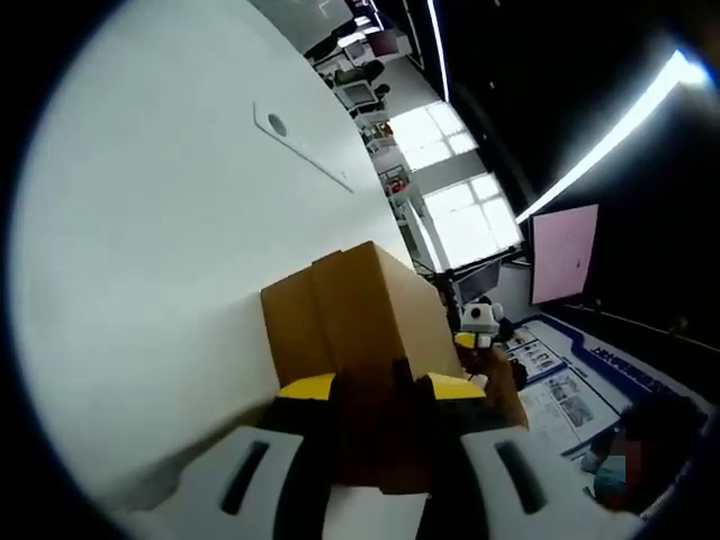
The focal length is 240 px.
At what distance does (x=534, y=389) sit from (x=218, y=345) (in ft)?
9.31

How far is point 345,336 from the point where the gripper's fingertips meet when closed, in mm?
21

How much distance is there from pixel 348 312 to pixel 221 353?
3.86 inches

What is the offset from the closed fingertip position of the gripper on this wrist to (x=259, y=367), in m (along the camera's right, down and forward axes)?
(-0.089, 0.023, 0.033)

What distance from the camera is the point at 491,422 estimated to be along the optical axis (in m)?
0.06

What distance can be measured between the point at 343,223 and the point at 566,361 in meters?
3.09

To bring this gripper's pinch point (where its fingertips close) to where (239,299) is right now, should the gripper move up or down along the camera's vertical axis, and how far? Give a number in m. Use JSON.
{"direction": "up", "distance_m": 0.029}

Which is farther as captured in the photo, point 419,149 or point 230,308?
point 419,149

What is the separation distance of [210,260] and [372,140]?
439.3cm

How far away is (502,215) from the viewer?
13.811 ft

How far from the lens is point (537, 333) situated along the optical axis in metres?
3.21

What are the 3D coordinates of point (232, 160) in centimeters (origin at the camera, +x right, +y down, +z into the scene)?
(-15.3, -11.8, 19.5)

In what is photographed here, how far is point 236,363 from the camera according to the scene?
0.454ft

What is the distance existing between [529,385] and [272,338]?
2901mm

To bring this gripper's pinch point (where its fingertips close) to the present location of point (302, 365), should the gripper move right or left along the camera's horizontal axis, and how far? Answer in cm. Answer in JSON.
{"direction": "left", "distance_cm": 4.5}

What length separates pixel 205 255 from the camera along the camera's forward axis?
0.14 m

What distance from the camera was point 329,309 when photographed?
0.431 feet

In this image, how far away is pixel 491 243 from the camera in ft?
14.08

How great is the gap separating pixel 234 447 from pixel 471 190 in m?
5.00

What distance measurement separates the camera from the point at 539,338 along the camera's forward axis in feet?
9.95

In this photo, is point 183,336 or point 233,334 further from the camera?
point 233,334

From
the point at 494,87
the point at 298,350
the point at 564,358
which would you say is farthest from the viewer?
the point at 494,87

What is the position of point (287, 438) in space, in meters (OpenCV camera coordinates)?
(-0.029, 0.053, 0.058)

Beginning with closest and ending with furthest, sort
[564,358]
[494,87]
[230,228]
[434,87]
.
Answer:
[230,228], [564,358], [494,87], [434,87]

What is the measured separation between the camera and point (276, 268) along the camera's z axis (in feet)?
0.73

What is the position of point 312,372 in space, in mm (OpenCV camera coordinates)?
(-40, 62, 132)
